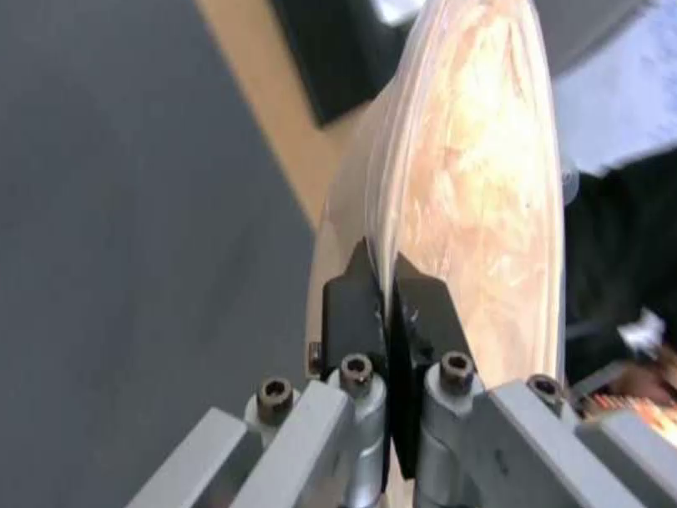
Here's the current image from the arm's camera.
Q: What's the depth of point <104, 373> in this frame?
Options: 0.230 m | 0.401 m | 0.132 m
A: 0.230 m
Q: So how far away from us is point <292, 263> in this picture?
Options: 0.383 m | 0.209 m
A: 0.383 m
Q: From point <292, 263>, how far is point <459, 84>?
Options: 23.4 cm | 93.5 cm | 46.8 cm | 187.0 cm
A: 23.4 cm
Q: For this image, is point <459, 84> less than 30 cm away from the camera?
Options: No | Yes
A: Yes
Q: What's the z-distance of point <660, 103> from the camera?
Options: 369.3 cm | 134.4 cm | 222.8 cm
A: 222.8 cm
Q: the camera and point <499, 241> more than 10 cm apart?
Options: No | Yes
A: Yes
